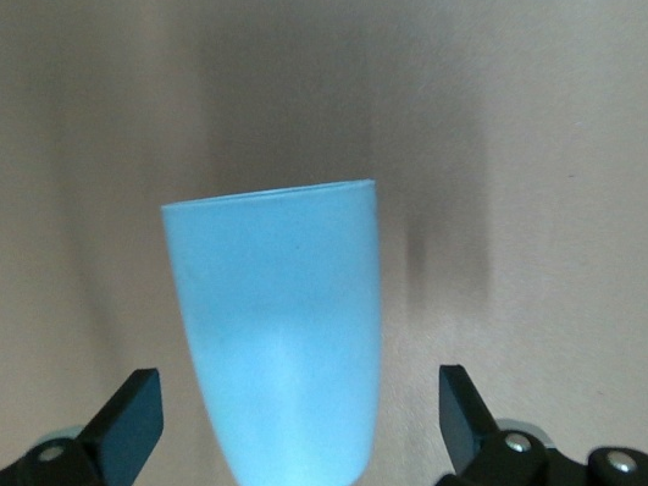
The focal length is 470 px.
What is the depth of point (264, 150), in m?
0.216
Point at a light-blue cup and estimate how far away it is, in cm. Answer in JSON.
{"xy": [276, 268], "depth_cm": 13.9}
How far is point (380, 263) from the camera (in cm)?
20.7
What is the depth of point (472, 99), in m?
0.203
